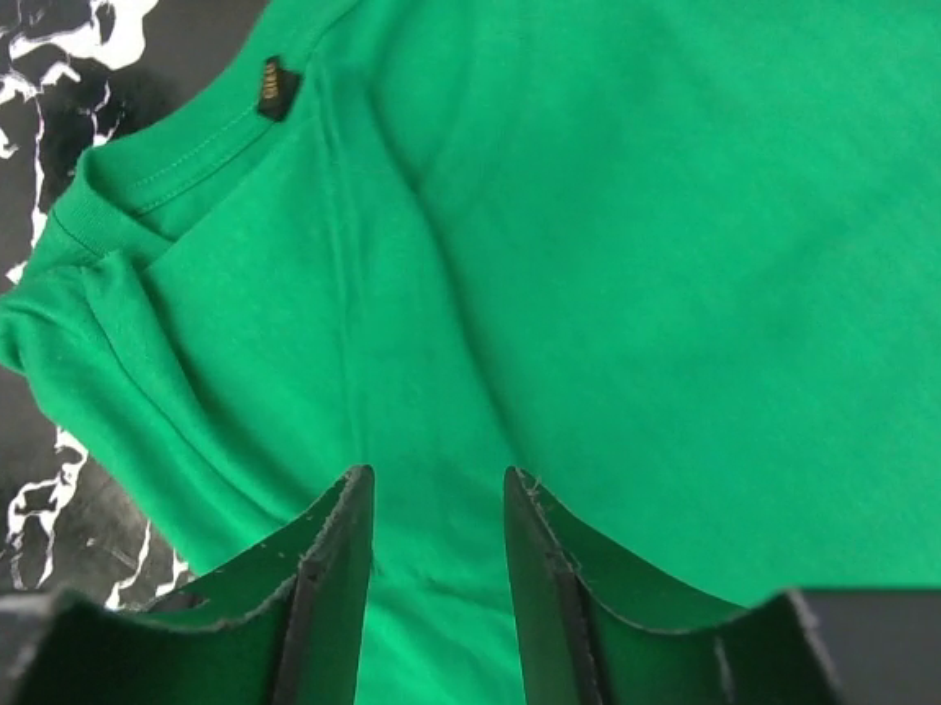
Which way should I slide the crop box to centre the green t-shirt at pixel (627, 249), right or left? Right.
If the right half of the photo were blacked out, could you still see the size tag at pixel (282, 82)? Yes.
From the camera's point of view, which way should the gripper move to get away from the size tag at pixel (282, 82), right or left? Right.
